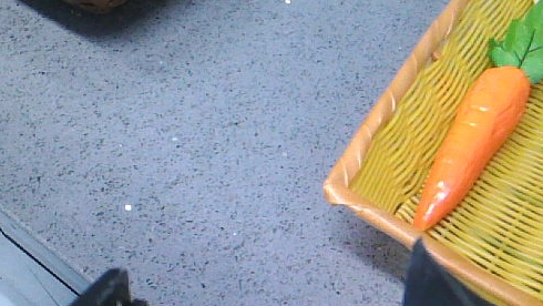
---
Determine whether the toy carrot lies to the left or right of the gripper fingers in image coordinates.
right
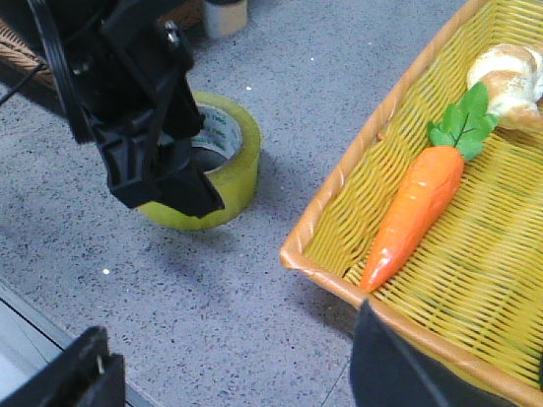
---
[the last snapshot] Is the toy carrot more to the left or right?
right
